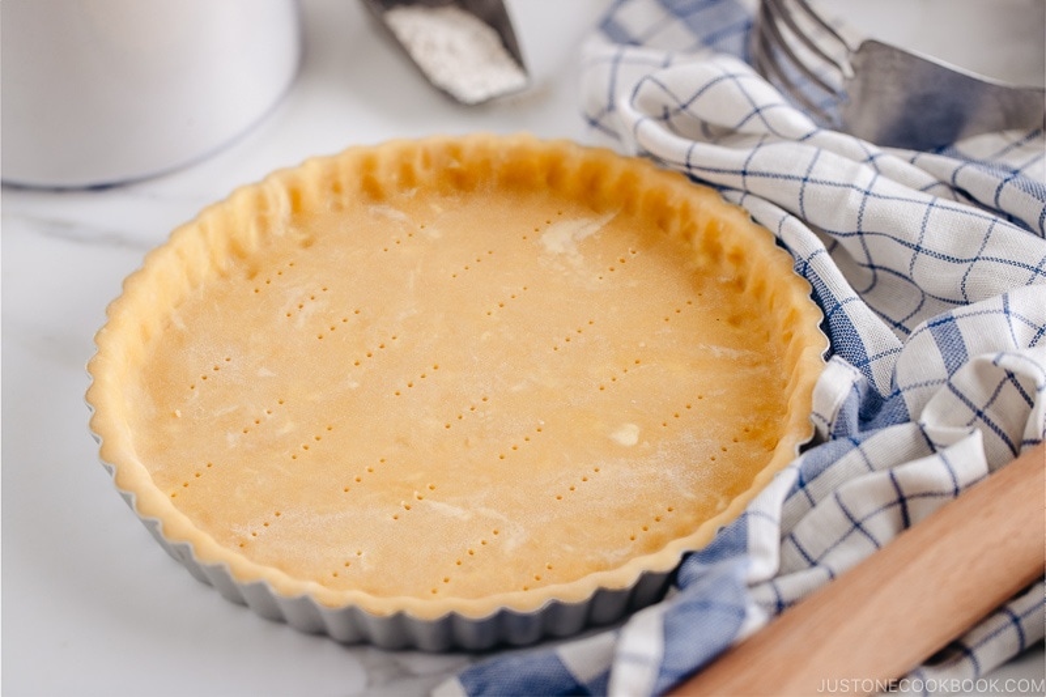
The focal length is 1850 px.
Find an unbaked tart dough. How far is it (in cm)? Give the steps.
Location: (454, 375)
Endpoints: (93, 402), (820, 349)
Size in the image = √((820 − 93)² + (402 − 349)²) = 729 px
Real size ≈ 23.7 cm
Depth = focal length × real size / size in the image = 1850 × 23.7 / 729 = 60.1 cm
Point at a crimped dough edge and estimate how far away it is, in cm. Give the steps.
Location: (447, 170)
Endpoints: (92, 364), (803, 280)
Size in the image = √((803 − 92)² + (364 − 280)²) = 716 px
Real size ≈ 24.4 cm
Depth = focal length × real size / size in the image = 1850 × 24.4 / 716 = 63.0 cm
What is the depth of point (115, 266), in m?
0.661
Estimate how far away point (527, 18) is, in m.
0.756
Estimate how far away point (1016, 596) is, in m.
0.531
